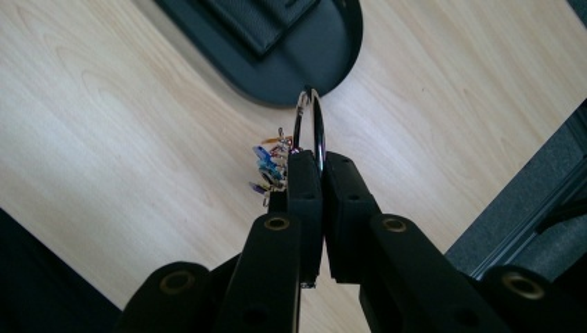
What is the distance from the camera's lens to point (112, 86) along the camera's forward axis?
0.934 ft

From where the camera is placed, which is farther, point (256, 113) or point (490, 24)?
point (490, 24)

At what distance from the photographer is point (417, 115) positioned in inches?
13.25

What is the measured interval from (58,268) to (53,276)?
0.010 meters

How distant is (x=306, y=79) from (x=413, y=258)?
0.899ft

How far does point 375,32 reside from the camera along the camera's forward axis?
324 millimetres

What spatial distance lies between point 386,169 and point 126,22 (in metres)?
0.301

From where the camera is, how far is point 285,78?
30.9 cm

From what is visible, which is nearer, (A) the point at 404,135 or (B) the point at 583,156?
(A) the point at 404,135

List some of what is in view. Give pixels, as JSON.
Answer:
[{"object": "ring", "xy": [309, 128]}, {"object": "keys", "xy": [269, 171]}]

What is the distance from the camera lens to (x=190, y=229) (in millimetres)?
302

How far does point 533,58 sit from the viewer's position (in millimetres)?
358

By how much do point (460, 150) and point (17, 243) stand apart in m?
0.467

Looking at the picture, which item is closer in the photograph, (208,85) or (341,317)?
(208,85)

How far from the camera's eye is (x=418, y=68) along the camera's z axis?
1.097ft

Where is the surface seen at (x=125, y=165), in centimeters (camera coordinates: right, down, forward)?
(-16.2, 0.0, 28.9)

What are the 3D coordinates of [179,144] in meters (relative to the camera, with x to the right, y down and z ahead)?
(-0.112, -0.021, 0.297)

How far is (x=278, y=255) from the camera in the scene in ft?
0.204
